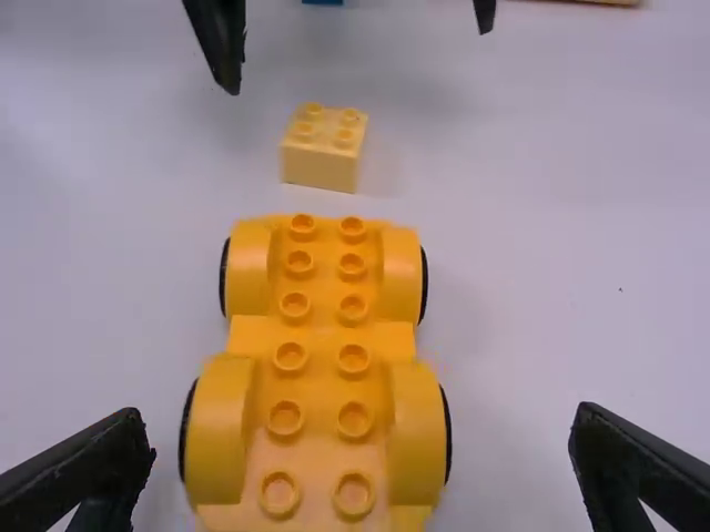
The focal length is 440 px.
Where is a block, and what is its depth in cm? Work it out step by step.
Position in the image: (322, 144)
Edge pixels: (281, 139), (360, 152)
Size in pixels = sqrt((360 - 281)**2 + (152 - 139)**2) = 80 px
Physical size ~ 3.3 cm
Depth = focal length * physical size / size in pixels = 440 * 3.3 / 80 = 18.1 cm
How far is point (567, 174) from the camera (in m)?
0.212
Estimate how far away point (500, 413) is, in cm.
13.0
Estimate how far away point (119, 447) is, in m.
0.085
